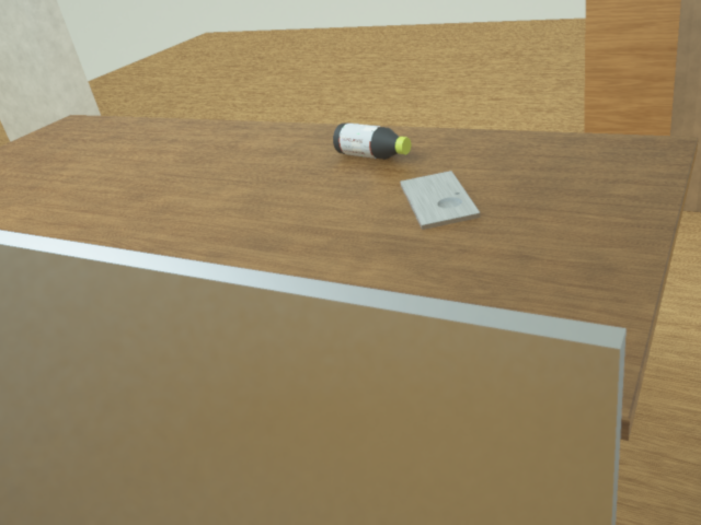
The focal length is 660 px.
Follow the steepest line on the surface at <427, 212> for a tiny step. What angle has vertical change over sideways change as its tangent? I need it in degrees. 0
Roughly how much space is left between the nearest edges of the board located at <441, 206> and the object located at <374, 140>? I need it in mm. 88
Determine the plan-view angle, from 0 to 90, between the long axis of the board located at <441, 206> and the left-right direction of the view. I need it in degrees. 83
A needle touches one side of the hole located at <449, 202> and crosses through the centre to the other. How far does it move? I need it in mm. 37
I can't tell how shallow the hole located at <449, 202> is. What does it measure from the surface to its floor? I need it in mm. 6
